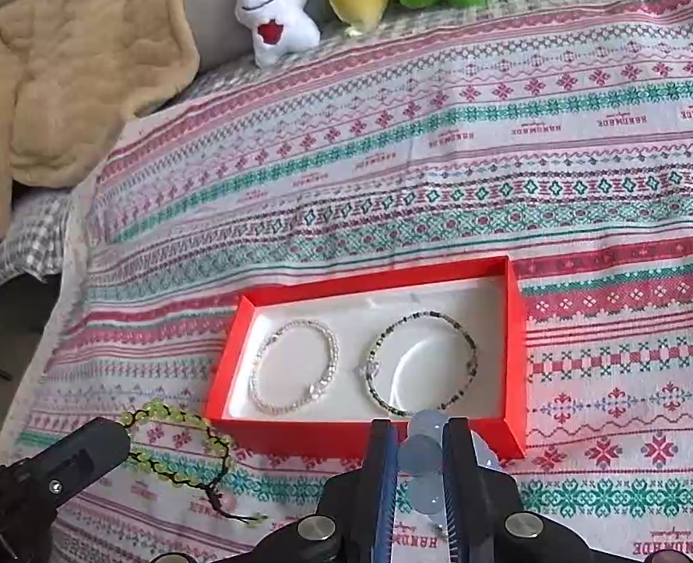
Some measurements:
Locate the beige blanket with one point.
x=71, y=44
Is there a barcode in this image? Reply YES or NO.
NO
